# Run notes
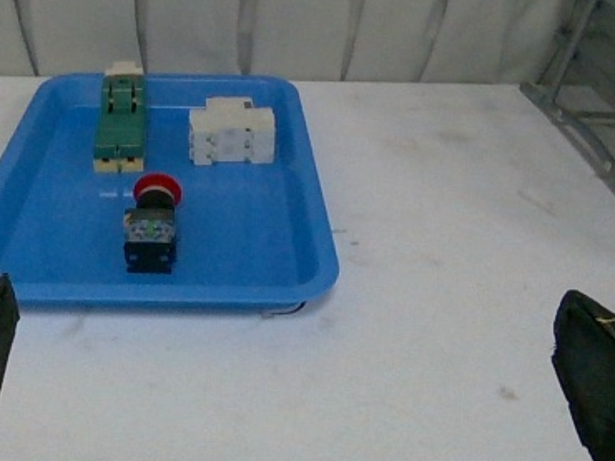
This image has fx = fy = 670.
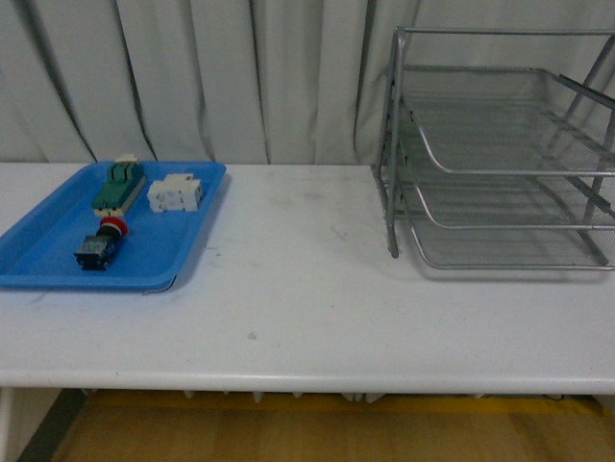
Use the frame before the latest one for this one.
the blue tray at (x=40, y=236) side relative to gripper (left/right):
left
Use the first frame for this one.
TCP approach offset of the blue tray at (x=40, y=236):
33.1 cm
